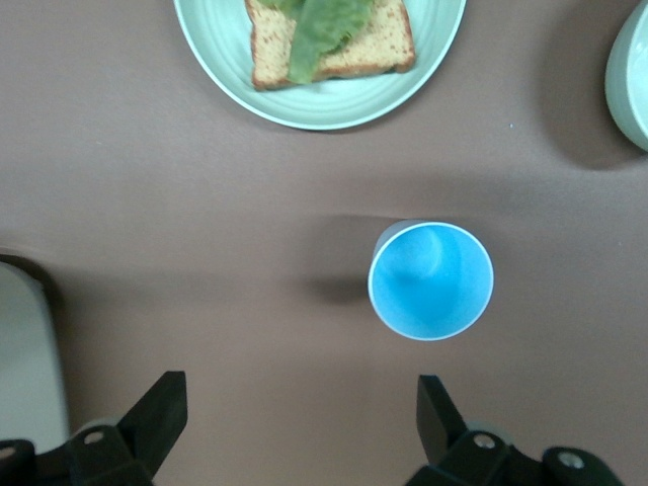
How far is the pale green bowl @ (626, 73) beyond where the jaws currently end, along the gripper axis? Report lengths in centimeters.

About 9.4 centimetres.

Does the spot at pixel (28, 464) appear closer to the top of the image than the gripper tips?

No.

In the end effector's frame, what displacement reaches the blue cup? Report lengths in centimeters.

Right 9.6 centimetres, up 2.7 centimetres, forward 16.4 centimetres.

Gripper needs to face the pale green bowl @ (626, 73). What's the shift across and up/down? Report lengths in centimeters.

Right 19.7 centimetres, up 16.3 centimetres.

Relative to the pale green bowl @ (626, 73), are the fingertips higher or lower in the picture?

Lower.

